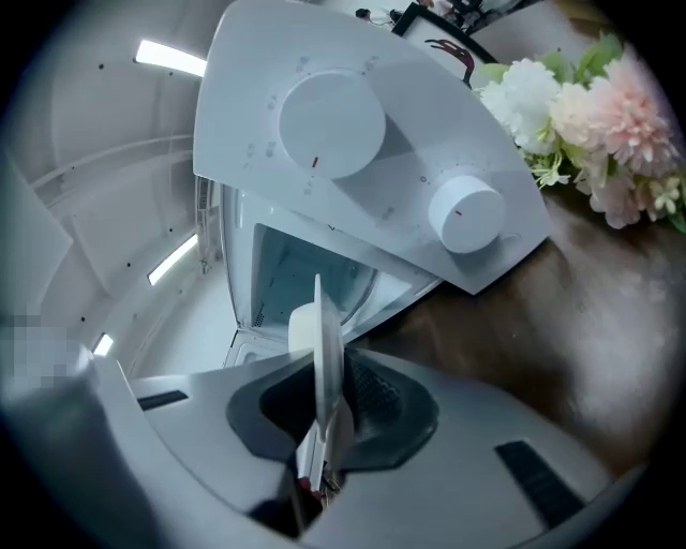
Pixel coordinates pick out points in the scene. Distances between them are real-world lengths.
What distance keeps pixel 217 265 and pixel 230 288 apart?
14.688ft

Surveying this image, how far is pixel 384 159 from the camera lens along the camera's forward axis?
0.207 feet

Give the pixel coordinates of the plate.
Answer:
(324,353)

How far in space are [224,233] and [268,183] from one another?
0.10m

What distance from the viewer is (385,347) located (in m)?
0.25

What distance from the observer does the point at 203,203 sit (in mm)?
2426

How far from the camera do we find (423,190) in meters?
0.07

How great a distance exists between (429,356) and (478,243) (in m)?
0.16

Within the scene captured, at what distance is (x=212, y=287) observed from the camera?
3.20 metres

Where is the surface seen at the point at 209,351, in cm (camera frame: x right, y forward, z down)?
(-264.9, 251.3, 160.8)

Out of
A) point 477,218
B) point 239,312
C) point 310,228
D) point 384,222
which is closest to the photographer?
point 477,218

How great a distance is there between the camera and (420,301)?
0.22 m

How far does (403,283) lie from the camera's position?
0.651 ft

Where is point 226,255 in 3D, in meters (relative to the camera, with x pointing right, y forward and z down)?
(-0.130, 0.160, -0.017)

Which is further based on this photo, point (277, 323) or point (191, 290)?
point (191, 290)

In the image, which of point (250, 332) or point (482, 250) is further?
point (250, 332)

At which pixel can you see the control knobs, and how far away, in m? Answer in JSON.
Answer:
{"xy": [332, 121], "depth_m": 0.043}

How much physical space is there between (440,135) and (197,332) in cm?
416.4

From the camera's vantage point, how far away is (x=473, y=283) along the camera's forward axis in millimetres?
122
